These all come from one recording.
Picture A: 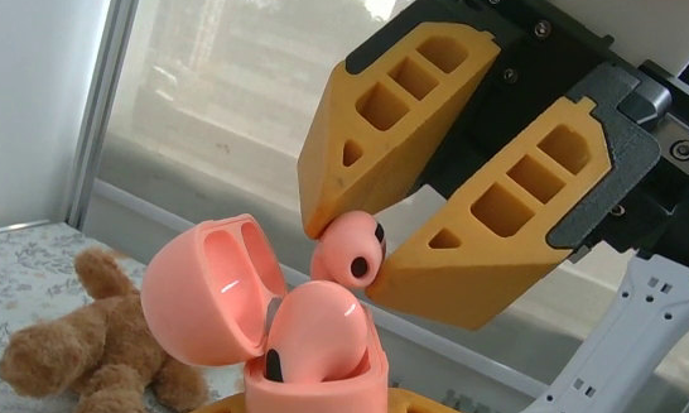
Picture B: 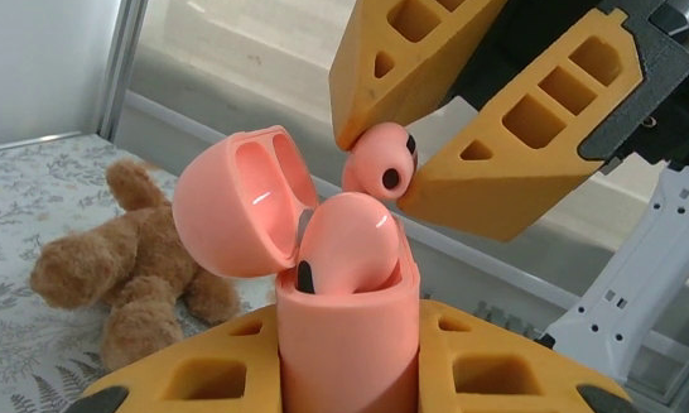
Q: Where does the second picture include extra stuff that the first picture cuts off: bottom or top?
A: bottom
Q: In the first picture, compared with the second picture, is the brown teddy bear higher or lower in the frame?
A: lower
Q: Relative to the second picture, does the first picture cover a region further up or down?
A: up
